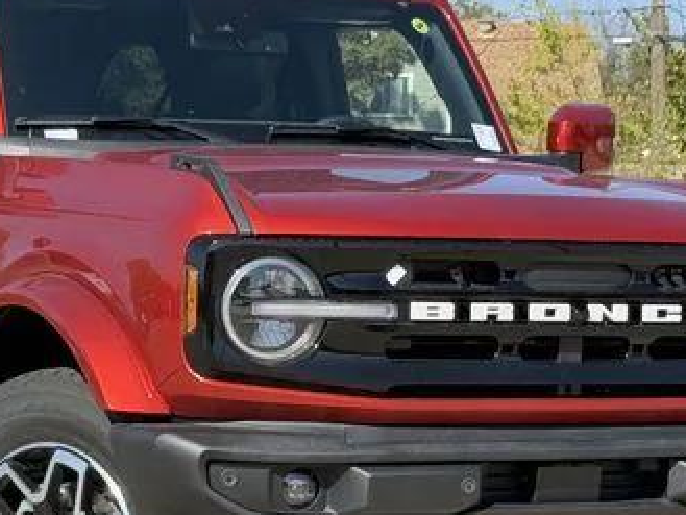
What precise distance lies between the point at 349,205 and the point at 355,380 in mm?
395

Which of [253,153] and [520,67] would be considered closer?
[253,153]

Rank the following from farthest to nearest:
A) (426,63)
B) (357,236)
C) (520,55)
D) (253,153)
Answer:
(520,55), (426,63), (253,153), (357,236)

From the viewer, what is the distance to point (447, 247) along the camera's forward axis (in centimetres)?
517

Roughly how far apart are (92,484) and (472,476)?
36.4 inches

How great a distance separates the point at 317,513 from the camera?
4971 mm

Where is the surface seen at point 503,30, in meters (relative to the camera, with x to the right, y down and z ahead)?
(3.40, -4.82, 49.97)

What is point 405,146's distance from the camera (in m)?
6.64

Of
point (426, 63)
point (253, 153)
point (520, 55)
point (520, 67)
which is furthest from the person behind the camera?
point (520, 55)

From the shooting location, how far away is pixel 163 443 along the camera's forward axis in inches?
197

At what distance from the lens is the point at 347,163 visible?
5.93 metres

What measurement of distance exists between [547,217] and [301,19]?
70.8 inches

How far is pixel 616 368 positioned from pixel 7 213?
1.56m

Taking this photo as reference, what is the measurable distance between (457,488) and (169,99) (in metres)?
1.88

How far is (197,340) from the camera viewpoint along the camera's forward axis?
5.02 meters

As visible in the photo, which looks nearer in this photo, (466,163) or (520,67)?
(466,163)

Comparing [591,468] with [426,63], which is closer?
[591,468]

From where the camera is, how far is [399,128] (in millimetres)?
6755

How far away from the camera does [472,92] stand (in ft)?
23.3

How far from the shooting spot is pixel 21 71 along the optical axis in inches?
251

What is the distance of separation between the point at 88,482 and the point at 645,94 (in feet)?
144

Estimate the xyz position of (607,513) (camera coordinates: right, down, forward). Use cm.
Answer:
(59, 57, 524)

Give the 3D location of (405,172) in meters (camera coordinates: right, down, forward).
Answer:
(0.15, -0.21, 5.78)
